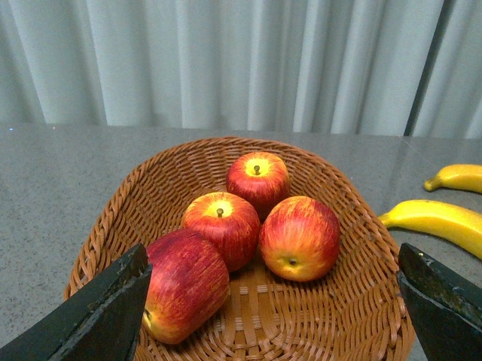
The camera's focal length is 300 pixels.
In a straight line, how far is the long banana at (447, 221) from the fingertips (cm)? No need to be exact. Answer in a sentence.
The long banana at (447, 221) is located 32 centimetres from the end effector's fingertips.
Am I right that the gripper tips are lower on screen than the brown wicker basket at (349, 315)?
No.
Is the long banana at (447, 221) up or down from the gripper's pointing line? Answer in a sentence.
To aim directly at the long banana at (447, 221), the end effector must shift, in its own frame, down.
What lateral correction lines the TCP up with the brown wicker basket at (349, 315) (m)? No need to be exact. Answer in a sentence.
The side-to-side move that centers the gripper on the brown wicker basket at (349, 315) is 0.07 metres right.
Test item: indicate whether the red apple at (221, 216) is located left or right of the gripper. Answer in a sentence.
For alignment with the red apple at (221, 216), the direction of travel is left.
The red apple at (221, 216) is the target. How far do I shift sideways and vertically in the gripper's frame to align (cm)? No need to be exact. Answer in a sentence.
In the gripper's own frame, pointing the fingers straight at the red apple at (221, 216) calls for a shift of 2 centimetres left and 8 centimetres down.
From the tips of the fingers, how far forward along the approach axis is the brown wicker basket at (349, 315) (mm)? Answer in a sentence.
Depth-wise, along the approach, the brown wicker basket at (349, 315) lies in front of the fingers by 68 millimetres.
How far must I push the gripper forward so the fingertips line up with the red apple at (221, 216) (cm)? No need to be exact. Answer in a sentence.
The along-axis distance from the fingertips to the red apple at (221, 216) works out to 13 centimetres.
